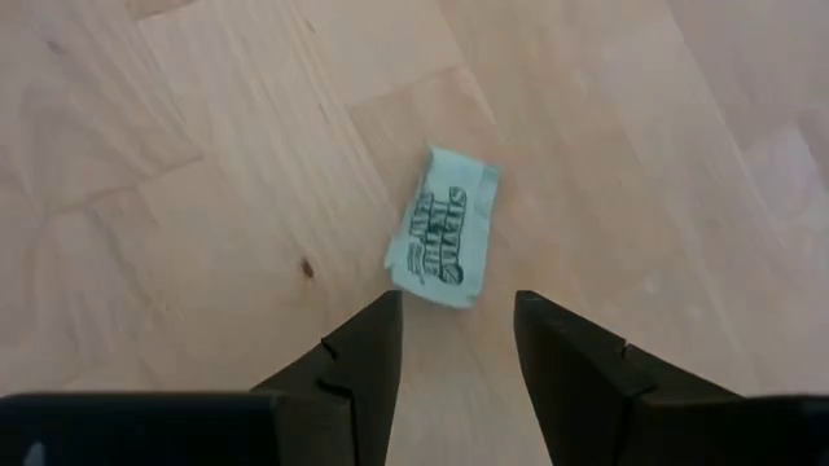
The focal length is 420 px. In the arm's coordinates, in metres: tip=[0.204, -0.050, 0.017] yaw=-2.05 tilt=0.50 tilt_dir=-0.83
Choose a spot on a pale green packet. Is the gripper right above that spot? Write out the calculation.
Pale green packet: at (435, 256)
Spot straight below the gripper: (431, 301)
Offset right in the picture ≈ 0.001 m
Offset up in the picture ≈ 0.015 m
Picture right, in the arm's axes = (cos(yaw), sin(yaw)) = (cos(-2.05), sin(-2.05)) = (-0.461, -0.887)
Picture up, in the arm's axes = (-sin(yaw), cos(yaw)) = (0.887, -0.461)
Move = offset right * picture right + offset up * picture up = 0.001 * (-0.461, -0.887) + 0.015 * (0.887, -0.461) = (0.013, -0.008) m
Target = tip + move = (0.204, -0.050) + (0.013, -0.008) = (0.217, -0.058) m
Distance to move = sqrt(0.013^2 + (-0.008)^2) = 0.015 m
Lined up (within 0.02 m)? 0.015 < 0.02, so yes
